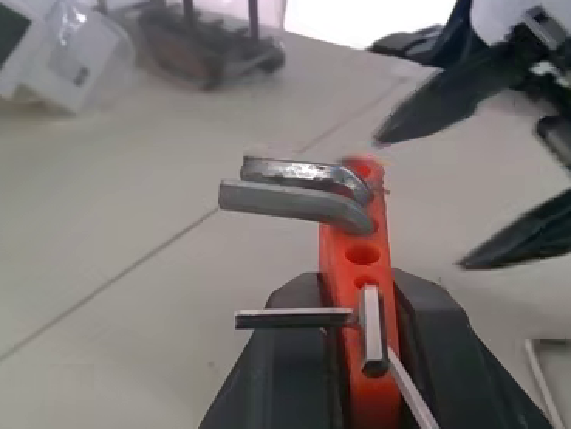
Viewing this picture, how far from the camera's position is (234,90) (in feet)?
1.886

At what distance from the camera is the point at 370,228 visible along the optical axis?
0.276 feet

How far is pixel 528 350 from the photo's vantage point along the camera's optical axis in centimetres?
29.2

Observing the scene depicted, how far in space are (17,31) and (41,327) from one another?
23.3 cm

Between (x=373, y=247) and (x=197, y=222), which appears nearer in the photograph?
(x=373, y=247)

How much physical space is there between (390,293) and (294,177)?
0.064ft

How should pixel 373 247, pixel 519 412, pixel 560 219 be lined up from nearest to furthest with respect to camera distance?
pixel 519 412, pixel 373 247, pixel 560 219

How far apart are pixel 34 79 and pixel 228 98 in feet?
0.556

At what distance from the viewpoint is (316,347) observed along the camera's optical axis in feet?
0.231

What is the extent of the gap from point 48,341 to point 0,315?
0.032m

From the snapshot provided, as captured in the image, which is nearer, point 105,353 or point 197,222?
point 105,353

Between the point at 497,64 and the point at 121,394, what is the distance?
206 millimetres

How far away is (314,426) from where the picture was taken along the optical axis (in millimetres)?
60

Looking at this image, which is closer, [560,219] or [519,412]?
[519,412]

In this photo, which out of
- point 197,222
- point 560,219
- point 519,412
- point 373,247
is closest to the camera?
point 519,412

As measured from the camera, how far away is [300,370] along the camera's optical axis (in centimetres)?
6.7

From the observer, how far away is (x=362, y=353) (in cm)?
7.0

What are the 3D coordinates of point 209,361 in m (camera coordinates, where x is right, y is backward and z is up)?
(-0.034, -0.276, -0.067)

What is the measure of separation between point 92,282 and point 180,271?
0.046 meters

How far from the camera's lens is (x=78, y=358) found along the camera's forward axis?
271 millimetres

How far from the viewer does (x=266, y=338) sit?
7.3 centimetres

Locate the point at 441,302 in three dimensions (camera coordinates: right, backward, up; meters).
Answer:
(0.020, -0.080, -0.012)

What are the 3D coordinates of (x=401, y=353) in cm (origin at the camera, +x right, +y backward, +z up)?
(1.4, -7.4, -1.7)
